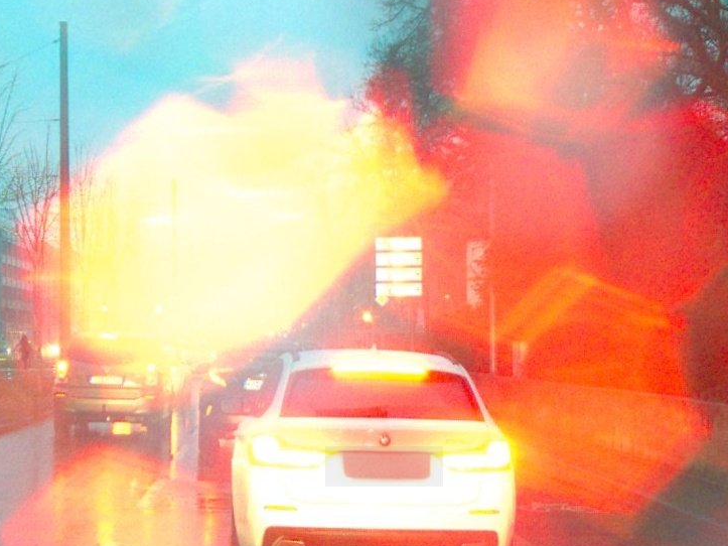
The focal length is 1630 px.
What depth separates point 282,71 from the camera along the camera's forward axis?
6278 centimetres

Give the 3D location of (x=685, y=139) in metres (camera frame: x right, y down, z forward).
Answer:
(5.04, -1.99, 25.84)

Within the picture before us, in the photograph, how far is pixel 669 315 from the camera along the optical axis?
2340 cm

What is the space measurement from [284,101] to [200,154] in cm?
380

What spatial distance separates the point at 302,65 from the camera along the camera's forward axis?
62.7 meters

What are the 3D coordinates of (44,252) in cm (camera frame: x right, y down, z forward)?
(-811, -50, 4104)

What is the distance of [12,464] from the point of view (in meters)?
24.8

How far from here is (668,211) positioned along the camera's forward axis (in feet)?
82.2

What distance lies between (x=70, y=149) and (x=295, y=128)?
17777 millimetres

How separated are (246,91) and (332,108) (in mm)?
3427

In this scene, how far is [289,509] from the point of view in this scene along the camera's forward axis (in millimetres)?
9636

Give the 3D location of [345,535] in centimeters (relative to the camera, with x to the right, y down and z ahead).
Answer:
(-11, 149, 965)

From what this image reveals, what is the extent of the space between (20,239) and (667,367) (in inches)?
800

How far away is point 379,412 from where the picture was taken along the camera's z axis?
9.76 metres

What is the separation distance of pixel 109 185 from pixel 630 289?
28.5 m

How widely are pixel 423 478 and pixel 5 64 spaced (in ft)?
76.5

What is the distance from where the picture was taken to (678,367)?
25264 millimetres

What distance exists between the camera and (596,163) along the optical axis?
34.7 metres
